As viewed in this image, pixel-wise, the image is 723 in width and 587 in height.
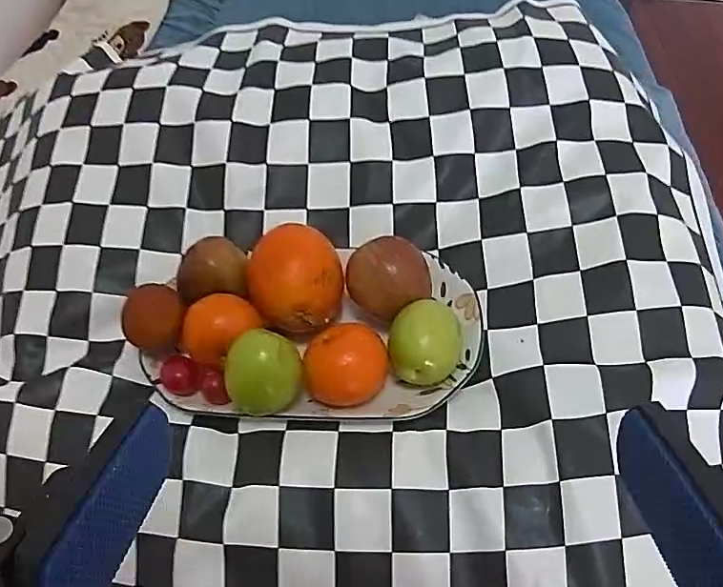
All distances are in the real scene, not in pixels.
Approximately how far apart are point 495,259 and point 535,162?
3.90 inches

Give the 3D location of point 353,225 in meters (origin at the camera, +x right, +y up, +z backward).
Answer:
(-0.007, 0.059, -0.510)

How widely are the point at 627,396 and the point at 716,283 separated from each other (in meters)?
0.16

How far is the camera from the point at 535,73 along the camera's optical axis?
517mm

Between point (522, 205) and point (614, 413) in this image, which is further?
point (522, 205)

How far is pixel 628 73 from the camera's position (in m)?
0.54

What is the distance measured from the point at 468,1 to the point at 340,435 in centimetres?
108.1

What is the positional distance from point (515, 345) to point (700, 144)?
4.427ft

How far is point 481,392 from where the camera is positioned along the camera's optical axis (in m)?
0.42

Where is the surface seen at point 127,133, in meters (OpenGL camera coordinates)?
(-0.233, 0.153, -0.535)

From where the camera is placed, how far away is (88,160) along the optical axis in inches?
20.77

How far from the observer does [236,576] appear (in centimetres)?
37.1

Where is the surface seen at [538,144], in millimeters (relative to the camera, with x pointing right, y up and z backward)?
(159, 133, -501)

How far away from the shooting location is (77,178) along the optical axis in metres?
0.52

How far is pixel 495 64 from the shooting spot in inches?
20.82

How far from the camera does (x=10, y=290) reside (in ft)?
1.62

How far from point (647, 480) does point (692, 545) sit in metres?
0.02

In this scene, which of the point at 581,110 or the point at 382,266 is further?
the point at 581,110

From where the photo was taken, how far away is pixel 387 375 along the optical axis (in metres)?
0.44

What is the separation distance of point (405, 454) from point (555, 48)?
0.41 m

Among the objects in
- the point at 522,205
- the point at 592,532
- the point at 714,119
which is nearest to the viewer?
the point at 592,532

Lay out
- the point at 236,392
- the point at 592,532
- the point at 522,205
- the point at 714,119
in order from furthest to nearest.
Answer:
the point at 714,119
the point at 522,205
the point at 236,392
the point at 592,532

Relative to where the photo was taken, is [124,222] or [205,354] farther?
[124,222]
